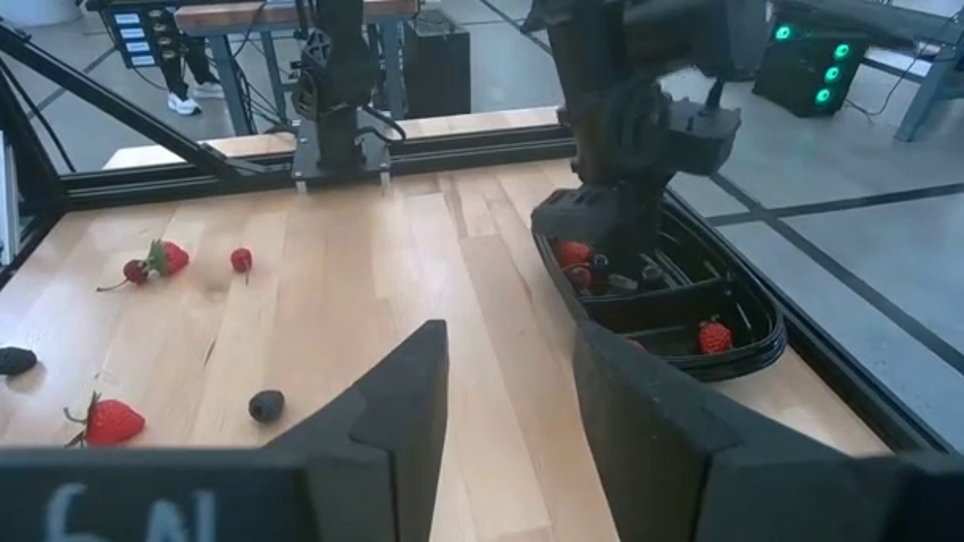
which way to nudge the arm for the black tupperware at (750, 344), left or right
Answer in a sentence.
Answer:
Relative to my fingers, the black tupperware at (750, 344) is on my right.
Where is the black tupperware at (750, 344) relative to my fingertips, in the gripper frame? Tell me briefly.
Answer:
It's 21.4 cm right, 13.4 cm down and 25.5 cm forward.
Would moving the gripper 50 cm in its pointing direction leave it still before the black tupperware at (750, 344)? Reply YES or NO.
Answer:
NO.
